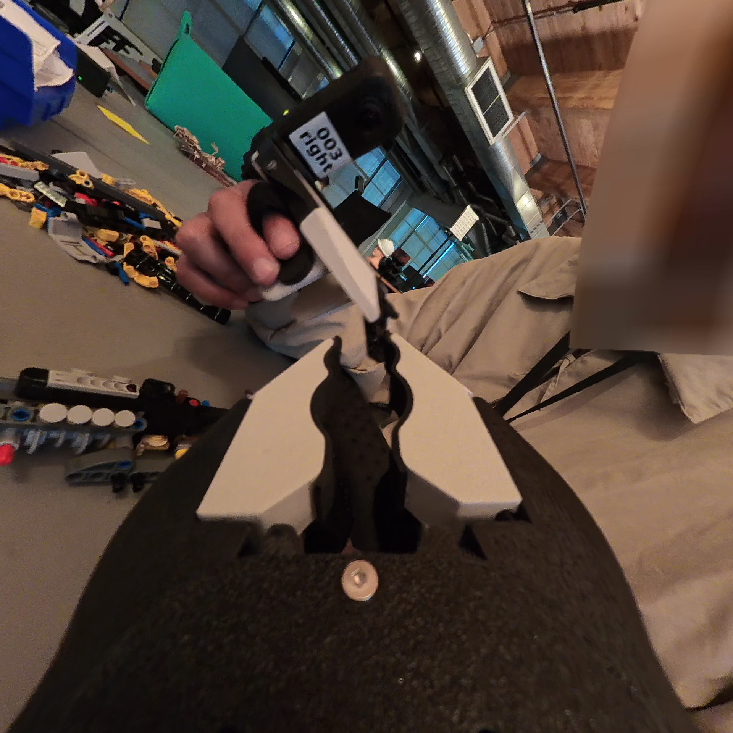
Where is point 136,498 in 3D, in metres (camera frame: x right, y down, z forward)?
(-0.119, 0.068, 0.158)

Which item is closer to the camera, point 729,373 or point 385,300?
point 385,300

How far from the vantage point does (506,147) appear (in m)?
3.705

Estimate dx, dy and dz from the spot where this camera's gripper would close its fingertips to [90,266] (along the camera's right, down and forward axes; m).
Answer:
(-0.240, -0.073, 0.114)

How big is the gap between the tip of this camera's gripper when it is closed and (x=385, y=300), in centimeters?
2.5

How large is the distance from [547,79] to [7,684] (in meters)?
3.920

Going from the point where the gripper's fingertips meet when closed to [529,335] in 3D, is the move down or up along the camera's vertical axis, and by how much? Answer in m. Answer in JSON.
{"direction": "up", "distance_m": 0.025}

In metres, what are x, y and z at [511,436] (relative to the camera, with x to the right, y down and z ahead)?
(0.039, 0.019, 0.082)

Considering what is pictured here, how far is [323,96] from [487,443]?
0.241 meters

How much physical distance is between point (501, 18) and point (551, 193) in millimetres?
2018

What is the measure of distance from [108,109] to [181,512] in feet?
3.501

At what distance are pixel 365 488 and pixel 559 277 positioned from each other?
1.143ft

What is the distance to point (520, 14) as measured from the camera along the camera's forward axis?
298.8 cm

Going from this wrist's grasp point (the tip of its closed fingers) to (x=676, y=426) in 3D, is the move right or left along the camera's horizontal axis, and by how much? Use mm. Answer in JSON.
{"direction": "right", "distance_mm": 269}

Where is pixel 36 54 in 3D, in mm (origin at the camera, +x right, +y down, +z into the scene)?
(-388, -368, 362)

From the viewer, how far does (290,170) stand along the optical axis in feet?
0.532

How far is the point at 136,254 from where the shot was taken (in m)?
0.294

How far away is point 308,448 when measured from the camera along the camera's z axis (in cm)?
7.8

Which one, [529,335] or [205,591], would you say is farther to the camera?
[529,335]

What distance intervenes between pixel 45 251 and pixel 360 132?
0.262m

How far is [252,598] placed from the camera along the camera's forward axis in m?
0.047

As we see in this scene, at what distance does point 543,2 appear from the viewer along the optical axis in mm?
2802

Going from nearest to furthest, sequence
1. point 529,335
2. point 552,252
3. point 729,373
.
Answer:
point 729,373 < point 529,335 < point 552,252

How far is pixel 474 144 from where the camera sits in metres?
3.790

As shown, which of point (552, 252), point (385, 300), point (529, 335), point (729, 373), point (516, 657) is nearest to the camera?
point (516, 657)

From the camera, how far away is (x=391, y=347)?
12.6cm

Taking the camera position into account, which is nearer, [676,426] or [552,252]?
[676,426]
